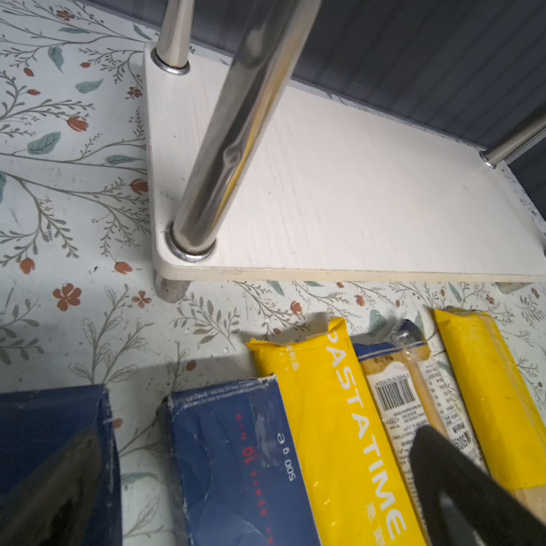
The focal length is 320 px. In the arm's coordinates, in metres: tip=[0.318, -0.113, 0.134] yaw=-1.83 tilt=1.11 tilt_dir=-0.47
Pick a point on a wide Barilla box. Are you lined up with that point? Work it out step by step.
Wide Barilla box: pixel (241, 476)
Spot straight below the gripper: (185, 468)
Gap right in the picture ≈ 0.029 m
Gap up in the picture ≈ -0.004 m
Picture right, in the arm's axes = (cos(yaw), sin(yaw)) = (cos(-1.83), sin(-1.83)) = (-0.256, -0.967)
Picture up, in the arm's axes = (-sin(yaw), cos(yaw)) = (0.967, -0.256)
Move = gap right × picture right + gap up × picture up = 0.029 × (-0.256, -0.967) + (-0.004) × (0.967, -0.256) = (-0.011, -0.027) m
Goal = tip + move = (0.318, -0.113) + (-0.011, -0.027) = (0.307, -0.140) m
Distance to move = √((-0.011)² + (-0.027)²) = 0.029 m
Lined up (within 0.02 m)? 0.029 ≥ 0.02, so no
